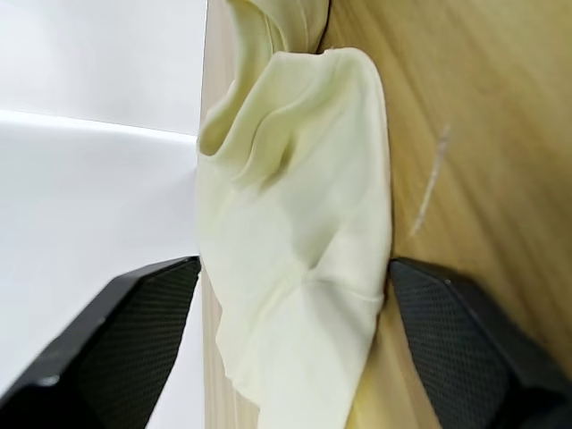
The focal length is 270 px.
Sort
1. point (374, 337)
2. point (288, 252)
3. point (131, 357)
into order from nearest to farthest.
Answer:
1. point (131, 357)
2. point (374, 337)
3. point (288, 252)

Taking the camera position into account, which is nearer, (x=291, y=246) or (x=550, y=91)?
(x=550, y=91)

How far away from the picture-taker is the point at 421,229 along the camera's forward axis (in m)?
0.096

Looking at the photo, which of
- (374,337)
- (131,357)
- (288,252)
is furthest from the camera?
(288,252)

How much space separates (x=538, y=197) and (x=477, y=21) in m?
0.056

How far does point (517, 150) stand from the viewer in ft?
0.241

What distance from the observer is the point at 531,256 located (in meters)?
0.070

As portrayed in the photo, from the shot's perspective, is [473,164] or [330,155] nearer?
[473,164]

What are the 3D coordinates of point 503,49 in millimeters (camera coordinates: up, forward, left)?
(51, 76, -60)

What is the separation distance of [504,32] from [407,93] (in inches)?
1.19

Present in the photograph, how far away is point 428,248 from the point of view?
0.093m

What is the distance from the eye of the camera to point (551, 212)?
0.219ft

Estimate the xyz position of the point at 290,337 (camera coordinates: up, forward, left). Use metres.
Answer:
(-0.061, 0.153, 0.001)

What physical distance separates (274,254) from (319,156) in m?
0.068

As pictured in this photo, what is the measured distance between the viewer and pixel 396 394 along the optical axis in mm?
100

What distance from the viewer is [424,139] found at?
0.306ft

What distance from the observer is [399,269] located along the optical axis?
3.41 inches

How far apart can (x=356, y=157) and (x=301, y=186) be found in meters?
0.036

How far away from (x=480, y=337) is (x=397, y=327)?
0.135 feet

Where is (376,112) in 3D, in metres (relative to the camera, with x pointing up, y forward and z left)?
(0.046, 0.105, -0.033)

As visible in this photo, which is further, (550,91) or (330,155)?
(330,155)

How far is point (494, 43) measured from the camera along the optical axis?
0.078 metres
